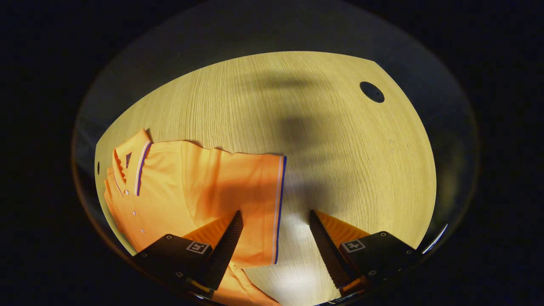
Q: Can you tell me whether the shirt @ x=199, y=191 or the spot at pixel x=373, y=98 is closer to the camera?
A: The shirt @ x=199, y=191.
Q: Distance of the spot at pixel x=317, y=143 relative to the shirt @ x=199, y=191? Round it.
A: 0.15 m.
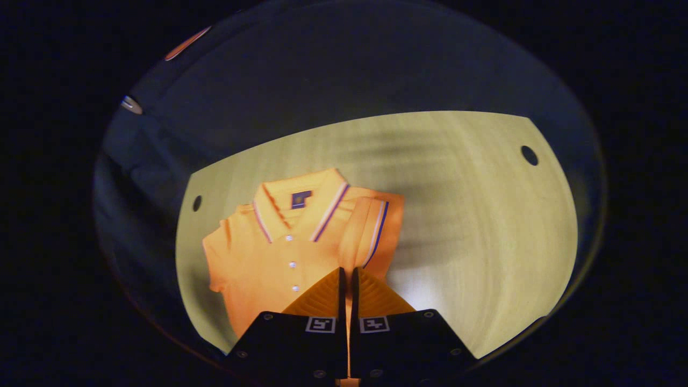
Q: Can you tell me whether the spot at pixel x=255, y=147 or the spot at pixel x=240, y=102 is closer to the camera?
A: The spot at pixel x=240, y=102.
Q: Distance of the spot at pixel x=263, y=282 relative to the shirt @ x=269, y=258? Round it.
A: 0.05 m.
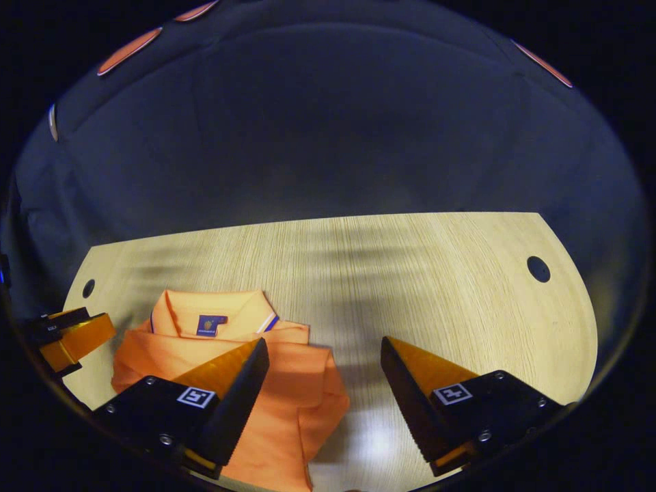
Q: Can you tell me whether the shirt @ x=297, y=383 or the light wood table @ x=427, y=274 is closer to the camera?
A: The shirt.
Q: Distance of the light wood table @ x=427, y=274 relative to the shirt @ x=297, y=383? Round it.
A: 0.20 m.
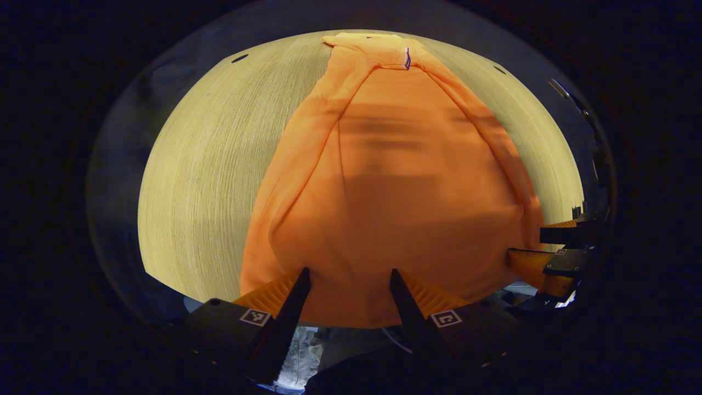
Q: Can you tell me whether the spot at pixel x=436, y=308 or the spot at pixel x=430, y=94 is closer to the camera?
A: The spot at pixel x=436, y=308.
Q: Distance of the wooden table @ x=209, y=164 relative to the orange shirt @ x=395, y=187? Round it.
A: 0.23 m.
